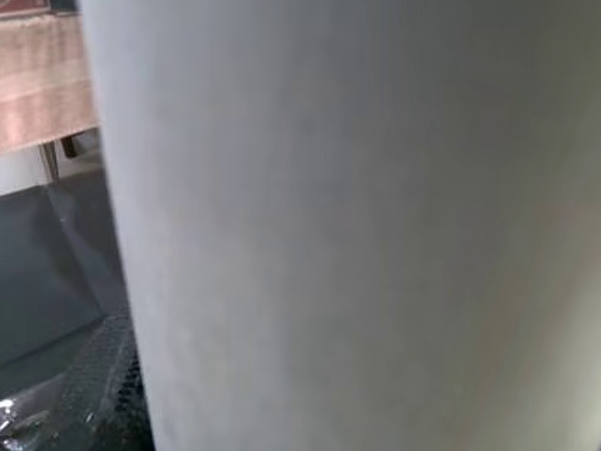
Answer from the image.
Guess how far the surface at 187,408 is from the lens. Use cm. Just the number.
6.2
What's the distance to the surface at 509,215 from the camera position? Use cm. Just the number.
4.6
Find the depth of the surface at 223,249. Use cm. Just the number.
5.1
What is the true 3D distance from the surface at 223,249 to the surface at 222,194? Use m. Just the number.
0.005
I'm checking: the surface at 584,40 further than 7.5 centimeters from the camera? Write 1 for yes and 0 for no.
0
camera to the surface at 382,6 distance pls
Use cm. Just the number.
3.9
